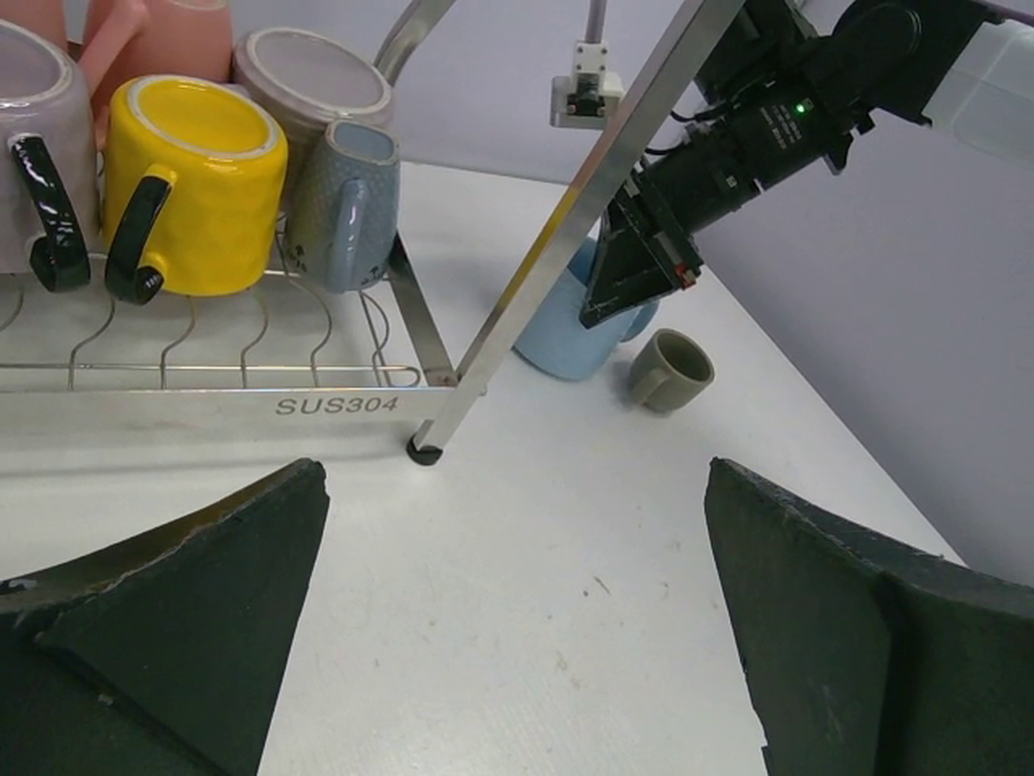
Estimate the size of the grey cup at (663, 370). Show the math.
Actual size: about 6.0 cm
Opposite edges: (643, 350), (692, 399)
Apparent size = sqrt((692 - 643)^2 + (399 - 350)^2) = 69 px
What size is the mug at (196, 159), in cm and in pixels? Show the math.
Actual size: about 11.4 cm
Opposite edges: (191, 295), (199, 79)
Apparent size = sqrt((199 - 191)^2 + (295 - 79)^2) = 216 px
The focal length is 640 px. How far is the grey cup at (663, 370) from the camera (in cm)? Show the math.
Distance from the camera = focal length * actual size / apparent size = 640 * 6.0 / 69 = 55.7 cm
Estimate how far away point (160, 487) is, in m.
0.32
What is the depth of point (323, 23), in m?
0.54
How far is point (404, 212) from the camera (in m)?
0.59
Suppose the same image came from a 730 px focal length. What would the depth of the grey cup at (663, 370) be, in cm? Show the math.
Distance from the camera = focal length * actual size / apparent size = 730 * 6.0 / 69 = 63.5 cm
